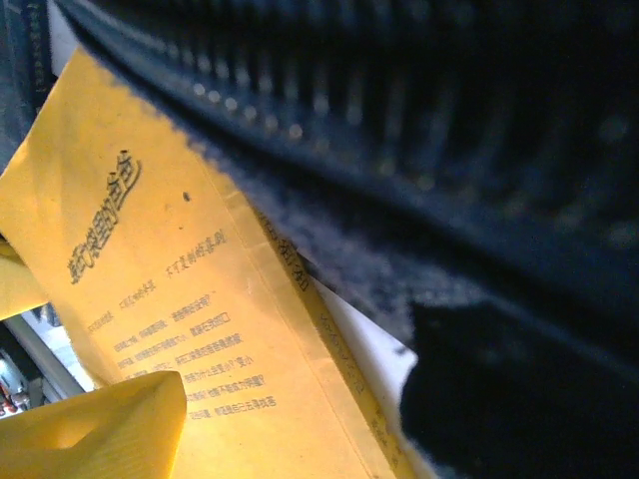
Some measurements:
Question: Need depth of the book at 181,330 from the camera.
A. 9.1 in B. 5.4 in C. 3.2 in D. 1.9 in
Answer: B

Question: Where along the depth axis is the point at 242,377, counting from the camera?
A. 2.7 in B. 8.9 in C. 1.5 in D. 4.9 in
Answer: D

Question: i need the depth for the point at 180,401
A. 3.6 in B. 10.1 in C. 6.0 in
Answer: A

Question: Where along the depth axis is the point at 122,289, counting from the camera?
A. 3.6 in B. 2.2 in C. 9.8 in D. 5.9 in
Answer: D

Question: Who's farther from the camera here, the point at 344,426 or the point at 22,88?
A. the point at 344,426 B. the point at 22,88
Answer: B

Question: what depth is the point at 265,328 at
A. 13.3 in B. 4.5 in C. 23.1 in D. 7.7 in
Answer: B

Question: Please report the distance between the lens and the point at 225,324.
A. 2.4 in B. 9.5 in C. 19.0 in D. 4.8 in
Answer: D

